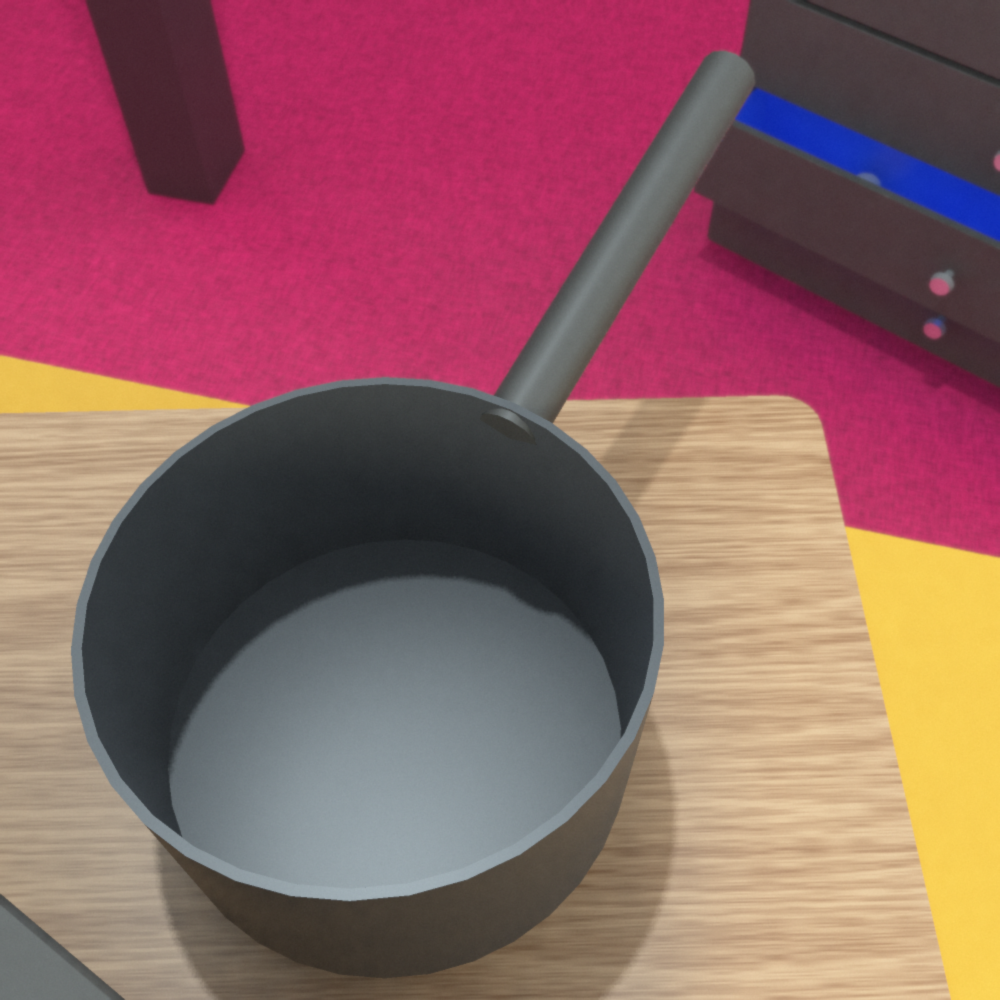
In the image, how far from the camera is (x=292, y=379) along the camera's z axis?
1.609 meters

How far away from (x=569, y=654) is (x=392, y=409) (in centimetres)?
11.2

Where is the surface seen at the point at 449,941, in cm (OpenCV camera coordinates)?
(-1.5, 12.9, 34.5)

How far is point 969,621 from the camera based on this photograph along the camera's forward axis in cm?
44.6

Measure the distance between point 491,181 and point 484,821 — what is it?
1557 mm

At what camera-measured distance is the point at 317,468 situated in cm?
41.7

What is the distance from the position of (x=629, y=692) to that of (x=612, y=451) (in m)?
0.128

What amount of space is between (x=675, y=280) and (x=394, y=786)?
4.593 ft

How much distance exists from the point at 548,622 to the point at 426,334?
1.251m

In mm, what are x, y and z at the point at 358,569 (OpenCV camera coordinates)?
(-54, 27, 454)

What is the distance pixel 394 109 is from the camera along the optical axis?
1934 mm

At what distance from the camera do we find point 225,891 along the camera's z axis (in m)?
0.319

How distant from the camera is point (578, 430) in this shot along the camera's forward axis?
1.628 ft

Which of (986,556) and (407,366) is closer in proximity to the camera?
(986,556)

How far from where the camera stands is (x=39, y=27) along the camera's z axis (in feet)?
6.790

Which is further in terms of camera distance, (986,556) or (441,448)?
(986,556)

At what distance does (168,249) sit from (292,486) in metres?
1.447

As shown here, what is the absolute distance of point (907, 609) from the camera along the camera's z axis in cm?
44.9

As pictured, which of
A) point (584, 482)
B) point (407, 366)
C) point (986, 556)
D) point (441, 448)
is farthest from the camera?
point (407, 366)

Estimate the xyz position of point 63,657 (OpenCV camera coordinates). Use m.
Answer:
(-0.162, 0.058, 0.438)

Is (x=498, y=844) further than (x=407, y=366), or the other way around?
(x=407, y=366)

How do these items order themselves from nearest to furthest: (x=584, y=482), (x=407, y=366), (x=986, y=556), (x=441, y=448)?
(x=584, y=482), (x=441, y=448), (x=986, y=556), (x=407, y=366)

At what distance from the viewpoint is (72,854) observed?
39.6 cm
